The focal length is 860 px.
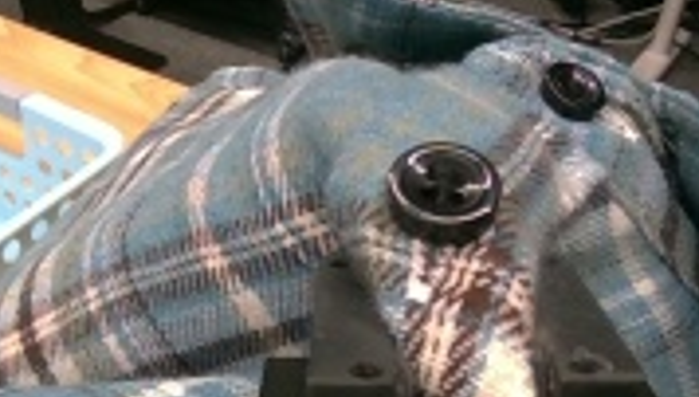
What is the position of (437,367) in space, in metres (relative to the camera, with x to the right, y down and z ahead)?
(0.009, 0.017, 0.084)

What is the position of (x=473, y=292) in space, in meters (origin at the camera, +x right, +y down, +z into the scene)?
(0.013, 0.010, 0.091)

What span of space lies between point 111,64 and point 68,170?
0.689ft

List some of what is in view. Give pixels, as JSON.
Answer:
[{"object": "dark button", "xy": [445, 190]}]

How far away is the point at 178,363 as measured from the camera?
120 mm

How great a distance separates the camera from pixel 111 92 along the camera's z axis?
0.562 meters

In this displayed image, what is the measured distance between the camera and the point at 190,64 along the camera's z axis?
1.888 metres

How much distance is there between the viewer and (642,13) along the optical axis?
2.064 metres

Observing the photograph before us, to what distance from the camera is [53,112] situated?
392 millimetres

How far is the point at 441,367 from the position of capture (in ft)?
0.276

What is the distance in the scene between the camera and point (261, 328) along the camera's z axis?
0.373 ft

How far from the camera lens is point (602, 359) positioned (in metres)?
0.080
